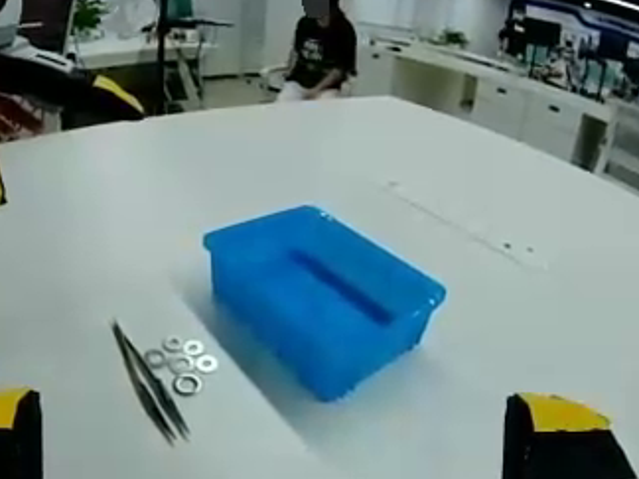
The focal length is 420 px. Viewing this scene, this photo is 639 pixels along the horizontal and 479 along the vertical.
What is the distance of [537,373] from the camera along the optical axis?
1.000ft

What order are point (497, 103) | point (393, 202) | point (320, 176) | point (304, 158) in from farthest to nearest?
point (497, 103) > point (304, 158) > point (320, 176) > point (393, 202)

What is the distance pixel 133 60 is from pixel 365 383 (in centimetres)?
235.9

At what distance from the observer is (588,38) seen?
4.247 meters

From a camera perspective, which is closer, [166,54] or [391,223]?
[391,223]

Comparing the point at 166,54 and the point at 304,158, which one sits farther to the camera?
the point at 166,54

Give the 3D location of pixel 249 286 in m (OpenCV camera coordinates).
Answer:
(-0.050, 0.034, 0.297)

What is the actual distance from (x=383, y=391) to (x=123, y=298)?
8.78 inches

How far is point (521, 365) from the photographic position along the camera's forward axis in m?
0.313

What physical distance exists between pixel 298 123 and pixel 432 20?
18.196 feet

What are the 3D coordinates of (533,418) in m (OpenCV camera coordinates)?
(0.056, 0.047, 0.091)

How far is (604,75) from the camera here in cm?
378.8

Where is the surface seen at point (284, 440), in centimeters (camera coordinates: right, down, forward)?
(-1.9, 12.5, 23.7)

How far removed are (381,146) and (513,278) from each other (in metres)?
0.418

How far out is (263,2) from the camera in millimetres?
4140

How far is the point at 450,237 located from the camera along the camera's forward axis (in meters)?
0.493

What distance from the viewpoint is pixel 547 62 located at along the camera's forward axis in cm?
407.3

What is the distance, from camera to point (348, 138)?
79.8 cm

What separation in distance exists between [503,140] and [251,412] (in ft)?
3.164

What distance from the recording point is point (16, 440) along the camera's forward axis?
69 millimetres

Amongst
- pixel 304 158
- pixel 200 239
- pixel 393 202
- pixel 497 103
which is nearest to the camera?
pixel 200 239

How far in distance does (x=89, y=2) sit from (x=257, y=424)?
3400 millimetres
